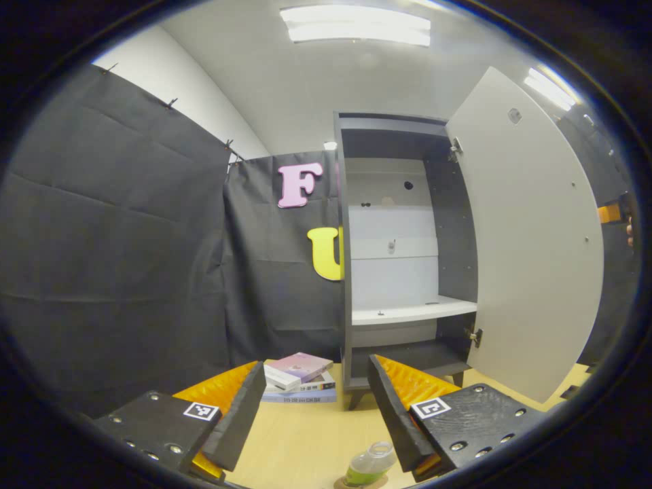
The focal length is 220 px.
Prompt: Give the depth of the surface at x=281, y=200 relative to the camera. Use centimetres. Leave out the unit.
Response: 134.0

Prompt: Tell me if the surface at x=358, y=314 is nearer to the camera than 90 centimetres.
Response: Yes

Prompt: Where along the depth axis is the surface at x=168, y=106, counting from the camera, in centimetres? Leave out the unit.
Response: 72.4

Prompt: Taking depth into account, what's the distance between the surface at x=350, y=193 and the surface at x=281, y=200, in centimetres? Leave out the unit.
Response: 61.8

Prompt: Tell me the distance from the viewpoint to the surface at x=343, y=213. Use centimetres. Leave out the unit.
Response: 52.3

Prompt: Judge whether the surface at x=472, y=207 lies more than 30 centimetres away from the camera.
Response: Yes

